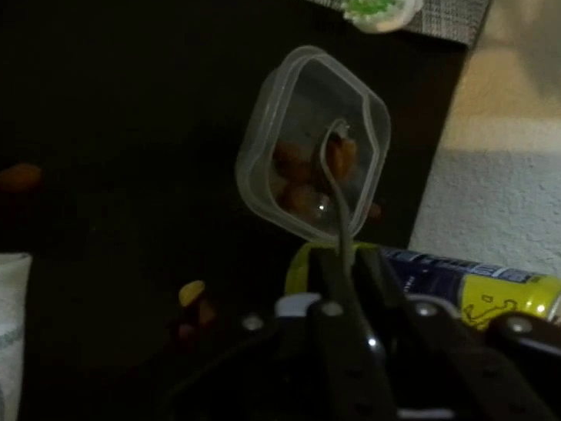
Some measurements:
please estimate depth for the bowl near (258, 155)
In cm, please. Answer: 27.1 centimetres.
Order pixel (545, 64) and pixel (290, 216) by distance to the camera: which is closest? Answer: Pixel (290, 216).
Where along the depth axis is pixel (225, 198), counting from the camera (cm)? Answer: 29.0 centimetres.
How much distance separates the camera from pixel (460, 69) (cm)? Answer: 44.1 centimetres.
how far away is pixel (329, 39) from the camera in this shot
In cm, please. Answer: 33.2 centimetres.
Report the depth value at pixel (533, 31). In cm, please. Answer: 41.4 centimetres.
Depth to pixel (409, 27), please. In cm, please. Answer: 37.3 centimetres.
